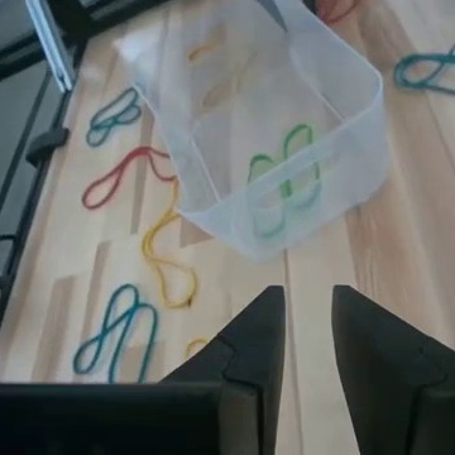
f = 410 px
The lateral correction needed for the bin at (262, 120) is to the left.
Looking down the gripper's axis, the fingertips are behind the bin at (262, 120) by 11.0 in.
